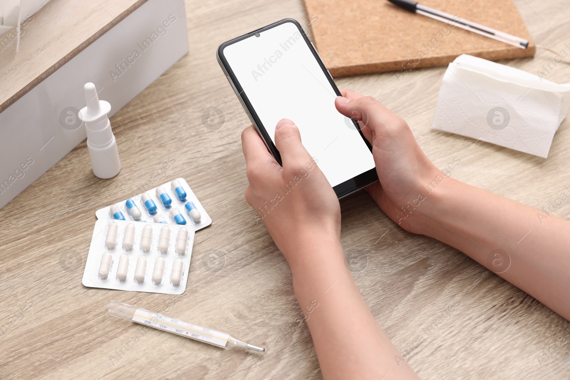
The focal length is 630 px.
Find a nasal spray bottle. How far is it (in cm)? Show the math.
Location: (99, 135)
Endpoints: (89, 82), (109, 177)
Size in pixels = √((109 − 89)² + (177 − 82)²) = 97 px
Real size ≈ 7.3 cm
Distance = focal length × real size ÷ size in pixels = 630 × 7.3 ÷ 97 = 47.4 cm
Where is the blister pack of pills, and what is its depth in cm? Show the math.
Location: (161, 207)
Endpoints: (95, 212), (202, 207)
Size in pixels = √((202 − 95)² + (212 − 207)²) = 107 px
Real size ≈ 8.3 cm
Distance = focal length × real size ÷ size in pixels = 630 × 8.3 ÷ 107 = 48.9 cm
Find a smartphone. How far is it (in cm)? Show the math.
Location: (299, 99)
Endpoints: (243, 36), (366, 185)
Size in pixels = √((366 − 243)² + (185 − 36)²) = 193 px
Real size ≈ 15.3 cm
Distance = focal length × real size ÷ size in pixels = 630 × 15.3 ÷ 193 = 49.9 cm
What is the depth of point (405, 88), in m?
0.579
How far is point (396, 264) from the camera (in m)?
0.474
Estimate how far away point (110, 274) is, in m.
0.457
